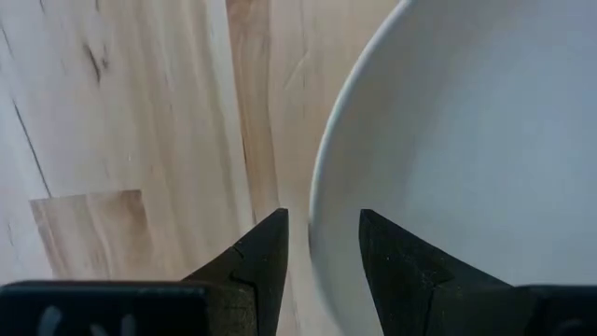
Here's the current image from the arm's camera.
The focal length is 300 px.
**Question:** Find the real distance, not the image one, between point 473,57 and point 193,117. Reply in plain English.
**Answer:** My estimate is 116 mm.

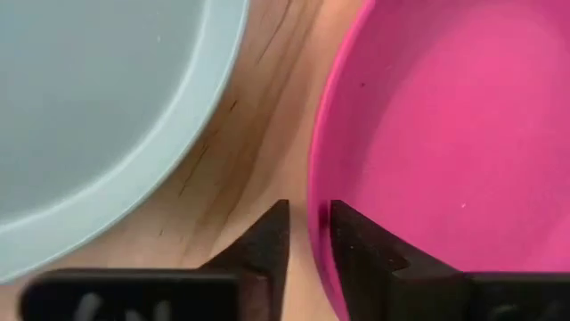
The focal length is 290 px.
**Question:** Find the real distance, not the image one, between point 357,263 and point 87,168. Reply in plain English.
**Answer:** My estimate is 86 mm.

